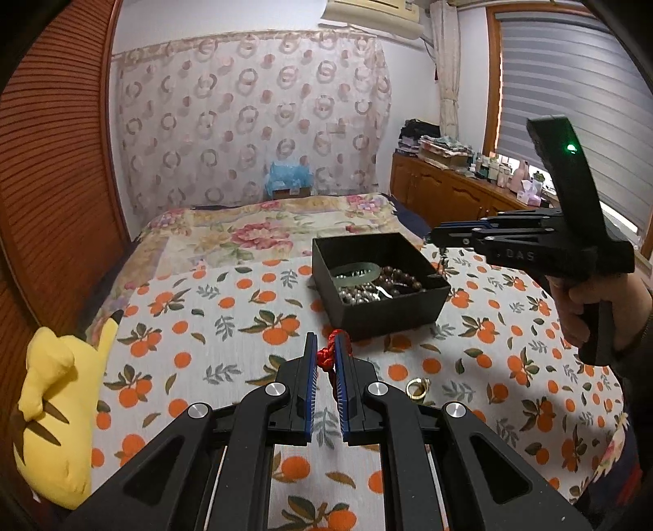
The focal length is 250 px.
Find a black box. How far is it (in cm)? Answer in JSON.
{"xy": [379, 317], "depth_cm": 24.6}
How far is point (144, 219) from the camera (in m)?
1.726
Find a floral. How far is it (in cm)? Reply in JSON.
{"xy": [261, 237], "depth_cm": 107.9}
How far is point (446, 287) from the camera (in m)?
0.249
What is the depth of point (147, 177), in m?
1.552
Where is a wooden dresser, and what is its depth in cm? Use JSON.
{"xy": [438, 194], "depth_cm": 168.0}
